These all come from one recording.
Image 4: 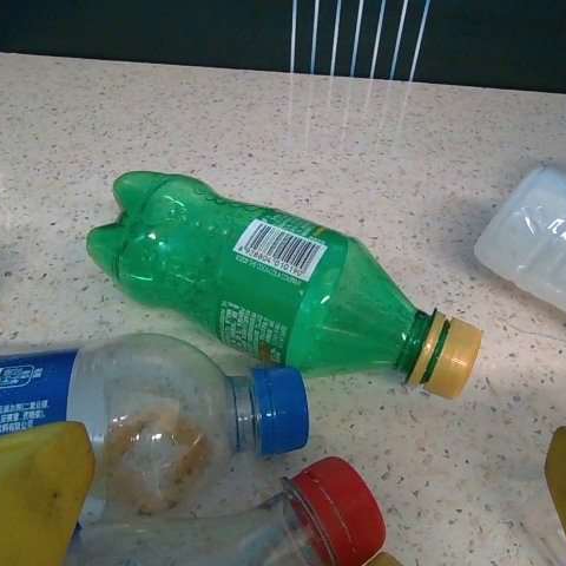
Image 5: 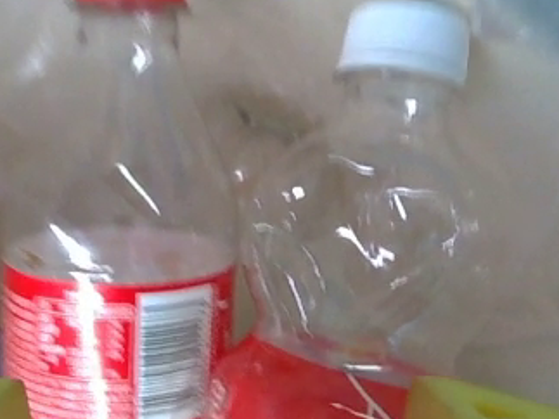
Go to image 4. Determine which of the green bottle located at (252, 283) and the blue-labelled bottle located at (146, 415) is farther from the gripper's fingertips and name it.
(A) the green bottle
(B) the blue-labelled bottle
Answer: (A) the green bottle
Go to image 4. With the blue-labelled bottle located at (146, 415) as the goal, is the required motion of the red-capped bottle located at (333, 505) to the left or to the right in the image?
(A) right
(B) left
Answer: (B) left
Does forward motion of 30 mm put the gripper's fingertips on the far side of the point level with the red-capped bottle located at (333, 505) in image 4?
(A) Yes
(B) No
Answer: (A) Yes
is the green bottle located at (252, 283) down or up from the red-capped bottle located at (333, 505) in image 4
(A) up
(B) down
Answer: (A) up
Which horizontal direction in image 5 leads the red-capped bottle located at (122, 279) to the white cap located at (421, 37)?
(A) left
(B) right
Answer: (B) right
